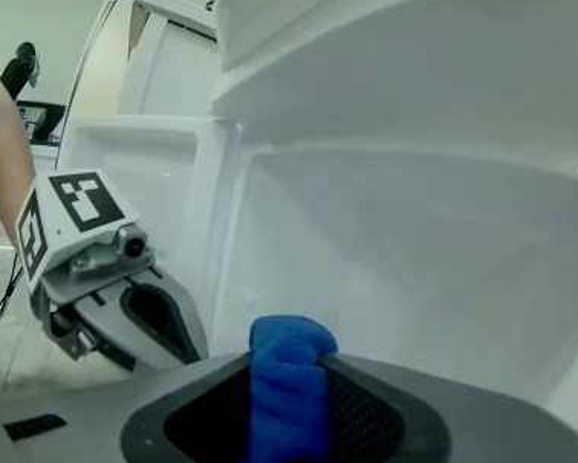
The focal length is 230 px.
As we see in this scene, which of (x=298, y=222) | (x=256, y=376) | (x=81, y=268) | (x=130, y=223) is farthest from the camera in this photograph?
(x=298, y=222)

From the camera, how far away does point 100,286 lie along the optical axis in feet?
0.453

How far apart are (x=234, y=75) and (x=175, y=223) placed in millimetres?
190

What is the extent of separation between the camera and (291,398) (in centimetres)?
8.6

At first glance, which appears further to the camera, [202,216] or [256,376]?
[202,216]

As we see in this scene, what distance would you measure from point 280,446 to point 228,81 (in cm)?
20.9

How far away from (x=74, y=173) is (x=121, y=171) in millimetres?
164

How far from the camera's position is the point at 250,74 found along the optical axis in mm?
116

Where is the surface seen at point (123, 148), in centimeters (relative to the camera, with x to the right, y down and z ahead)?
(-22.8, -11.7, 27.0)

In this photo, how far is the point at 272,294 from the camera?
0.251m

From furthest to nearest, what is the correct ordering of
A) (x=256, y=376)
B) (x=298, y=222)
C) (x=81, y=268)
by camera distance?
(x=298, y=222) > (x=81, y=268) > (x=256, y=376)

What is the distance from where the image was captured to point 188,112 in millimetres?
574

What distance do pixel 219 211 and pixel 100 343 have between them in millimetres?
150

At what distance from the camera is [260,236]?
0.227 meters

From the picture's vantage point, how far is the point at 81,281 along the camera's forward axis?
0.128 m

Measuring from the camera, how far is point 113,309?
0.443 feet

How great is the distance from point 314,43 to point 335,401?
148 millimetres

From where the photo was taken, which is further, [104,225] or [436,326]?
[436,326]

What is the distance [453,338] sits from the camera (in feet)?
0.631

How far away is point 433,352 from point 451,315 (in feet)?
0.152

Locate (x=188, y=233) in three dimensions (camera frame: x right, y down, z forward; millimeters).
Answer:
(-102, 1, 224)

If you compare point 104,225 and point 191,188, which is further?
point 191,188

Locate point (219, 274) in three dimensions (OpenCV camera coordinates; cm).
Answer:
(-7.1, 4.4, 22.8)
